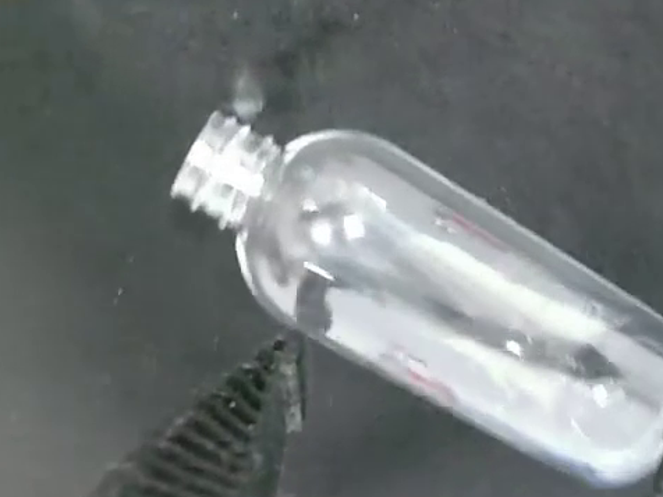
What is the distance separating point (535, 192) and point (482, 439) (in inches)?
3.12

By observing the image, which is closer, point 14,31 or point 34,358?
point 14,31

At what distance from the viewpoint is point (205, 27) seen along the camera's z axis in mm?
125

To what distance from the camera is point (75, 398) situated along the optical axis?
0.168 m

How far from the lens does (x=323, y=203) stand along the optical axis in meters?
0.120

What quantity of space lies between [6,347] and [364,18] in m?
0.116

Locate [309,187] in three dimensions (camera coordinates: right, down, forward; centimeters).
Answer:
(-0.4, -1.2, 12.1)

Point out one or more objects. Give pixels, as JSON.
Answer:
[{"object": "clear plastic bottle", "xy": [447, 315]}]

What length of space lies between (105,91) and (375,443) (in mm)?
118

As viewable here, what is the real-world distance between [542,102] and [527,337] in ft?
0.167

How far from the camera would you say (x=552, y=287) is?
128 millimetres

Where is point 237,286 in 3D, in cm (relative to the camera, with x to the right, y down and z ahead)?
(-2.3, 0.9, 15.5)

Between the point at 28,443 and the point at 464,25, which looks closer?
the point at 464,25

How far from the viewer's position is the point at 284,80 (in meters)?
0.131

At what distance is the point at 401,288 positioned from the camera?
0.399 ft

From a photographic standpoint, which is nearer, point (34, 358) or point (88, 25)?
point (88, 25)

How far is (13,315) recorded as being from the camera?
154 mm

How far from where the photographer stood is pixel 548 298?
0.126 meters
